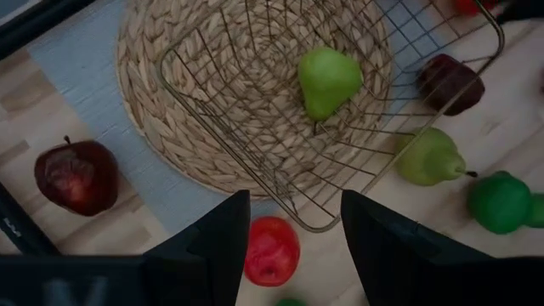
Query: Name the horizontal direction in the image that the dark apple located at (x=76, y=173) should be moved to align with the gripper.
Result: Right.
Query: With the dark apple located at (x=76, y=173) as the goal, is the required motion of the red apple located at (x=272, y=250) to the left or to the right in the image?
Result: Left.
Query: In the image, is the red apple located at (x=272, y=250) down or up with respect to the dark apple located at (x=76, y=173)?
Result: Down.
Query: do the fingertips overshoot the dark apple located at (x=76, y=173) when the gripper goes 30 centimeters forward? Write 1 for yes and 0 for no.
Result: 1
